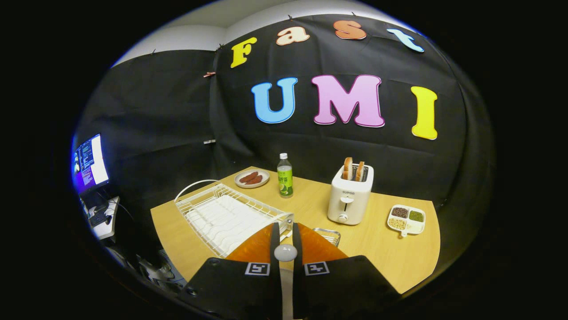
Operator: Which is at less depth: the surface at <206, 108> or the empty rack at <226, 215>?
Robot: the empty rack at <226, 215>
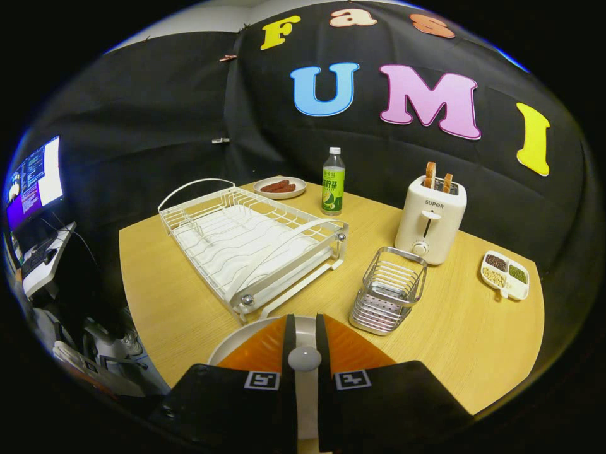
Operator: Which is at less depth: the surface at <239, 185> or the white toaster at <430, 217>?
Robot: the white toaster at <430, 217>
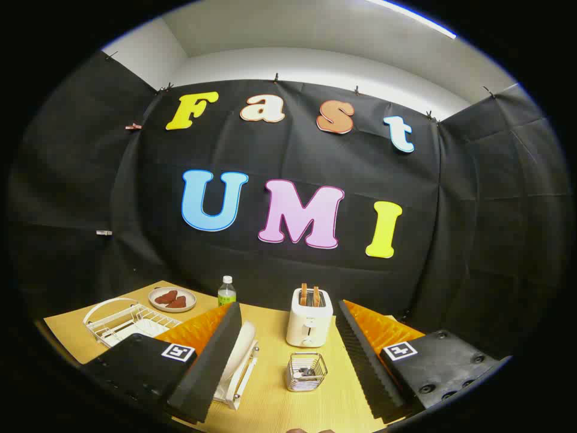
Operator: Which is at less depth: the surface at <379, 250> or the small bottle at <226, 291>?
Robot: the small bottle at <226, 291>
